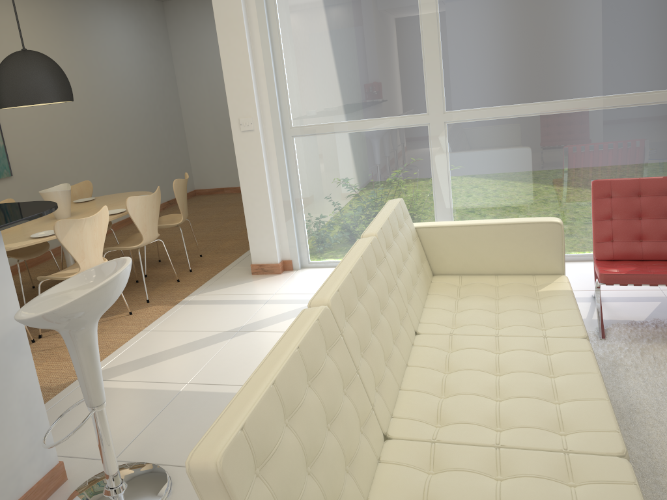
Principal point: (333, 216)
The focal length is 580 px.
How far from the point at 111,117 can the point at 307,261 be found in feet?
13.9

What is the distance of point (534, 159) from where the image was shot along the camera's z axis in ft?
14.8

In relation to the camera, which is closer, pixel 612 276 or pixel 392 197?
pixel 612 276

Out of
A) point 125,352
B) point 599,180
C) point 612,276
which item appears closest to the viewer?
point 612,276

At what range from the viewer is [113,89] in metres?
7.95

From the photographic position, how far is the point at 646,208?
3.52 metres

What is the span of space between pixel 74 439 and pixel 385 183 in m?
2.97

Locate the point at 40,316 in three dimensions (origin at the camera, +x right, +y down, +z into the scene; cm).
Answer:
(-102, 35, 200)

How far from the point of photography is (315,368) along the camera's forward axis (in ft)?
5.24

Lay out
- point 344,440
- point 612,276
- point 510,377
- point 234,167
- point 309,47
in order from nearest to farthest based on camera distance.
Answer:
point 344,440 → point 510,377 → point 612,276 → point 309,47 → point 234,167

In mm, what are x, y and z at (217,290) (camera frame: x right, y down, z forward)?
(-989, 636, 4904)

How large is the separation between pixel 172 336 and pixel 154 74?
5970mm

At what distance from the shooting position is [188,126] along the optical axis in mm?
9673

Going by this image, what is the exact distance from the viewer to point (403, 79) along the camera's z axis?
461cm

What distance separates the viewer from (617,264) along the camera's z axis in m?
3.53

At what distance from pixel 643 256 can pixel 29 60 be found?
4.71 meters

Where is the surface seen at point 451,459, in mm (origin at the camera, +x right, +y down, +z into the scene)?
(360, 742, 1754)

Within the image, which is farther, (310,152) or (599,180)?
(310,152)

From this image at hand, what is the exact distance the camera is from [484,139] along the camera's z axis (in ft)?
15.0

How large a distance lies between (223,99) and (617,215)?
7067mm

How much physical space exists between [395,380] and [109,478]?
1.26 meters

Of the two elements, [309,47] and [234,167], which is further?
[234,167]

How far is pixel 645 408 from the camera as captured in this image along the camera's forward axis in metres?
2.59
